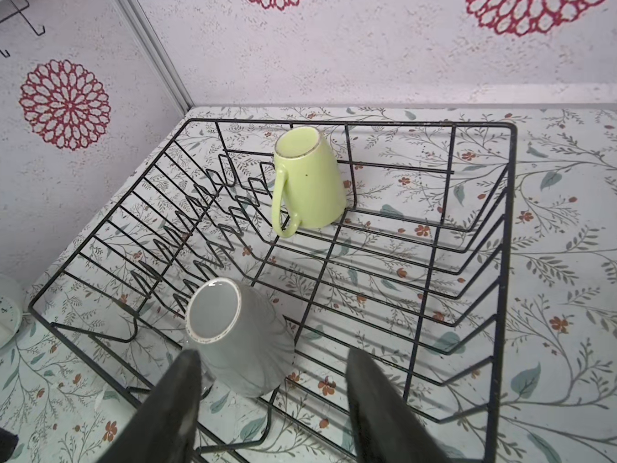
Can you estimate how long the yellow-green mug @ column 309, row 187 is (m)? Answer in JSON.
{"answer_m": 0.119}
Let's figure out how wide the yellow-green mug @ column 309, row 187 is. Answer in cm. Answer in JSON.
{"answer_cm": 8.1}
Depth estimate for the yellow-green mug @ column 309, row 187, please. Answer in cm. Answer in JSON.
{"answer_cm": 35.8}
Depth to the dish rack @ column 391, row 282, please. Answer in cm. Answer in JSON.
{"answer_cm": 35.2}
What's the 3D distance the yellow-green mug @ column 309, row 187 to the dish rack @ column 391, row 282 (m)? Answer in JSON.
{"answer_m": 0.139}
